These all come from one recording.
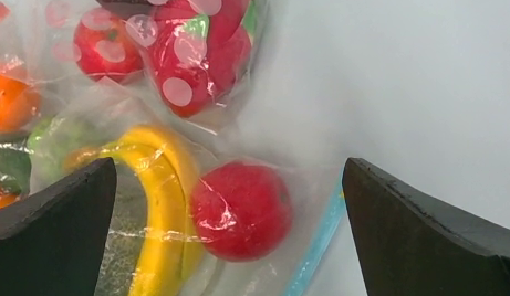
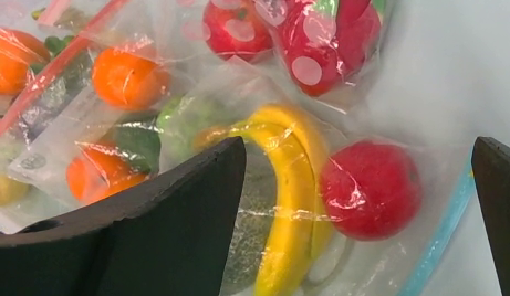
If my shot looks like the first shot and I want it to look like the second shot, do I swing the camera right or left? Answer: Left
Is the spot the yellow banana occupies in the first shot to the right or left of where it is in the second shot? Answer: Left
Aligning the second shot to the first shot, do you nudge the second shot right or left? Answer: Left
